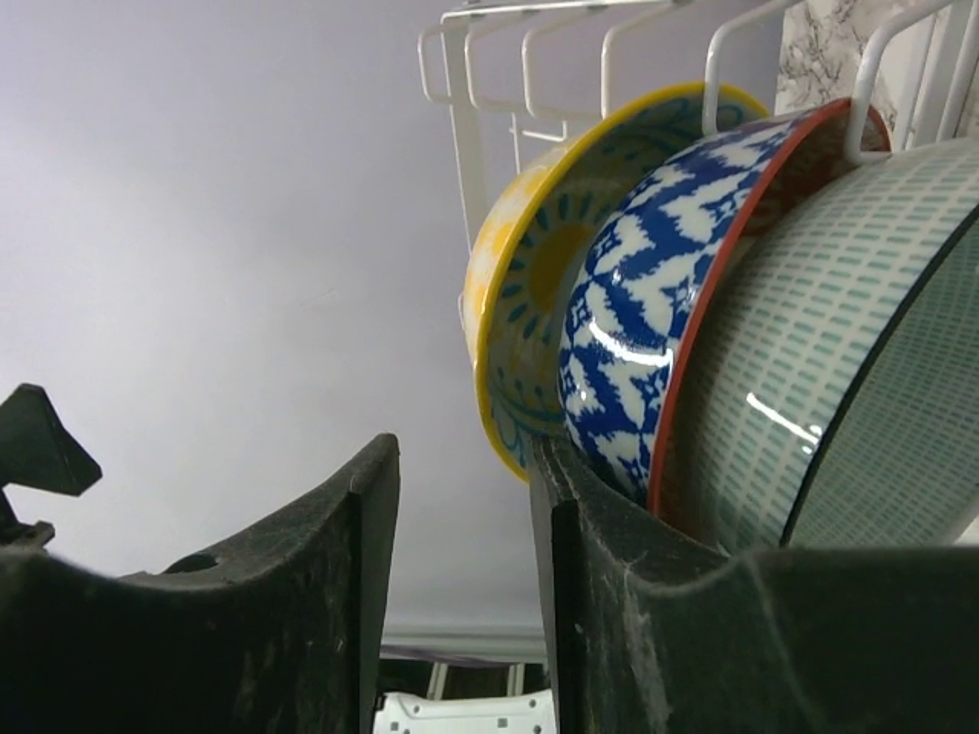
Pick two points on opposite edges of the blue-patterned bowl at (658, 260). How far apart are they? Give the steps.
Actual span ≈ 7.9 cm
Edges: (584, 451), (771, 118)
Apparent span = sqrt((771 - 584)^2 + (451 - 118)^2) = 382 px
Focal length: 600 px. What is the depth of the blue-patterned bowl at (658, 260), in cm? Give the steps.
Distance from the camera = focal length * actual span / apparent span = 600 * 7.9 / 382 = 12.4 cm
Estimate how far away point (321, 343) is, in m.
0.615
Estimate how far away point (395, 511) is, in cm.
13.8
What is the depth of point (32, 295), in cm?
62.8
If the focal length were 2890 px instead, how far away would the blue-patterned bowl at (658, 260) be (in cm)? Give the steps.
Distance from the camera = focal length * actual span / apparent span = 2890 * 7.9 / 382 = 59.8 cm
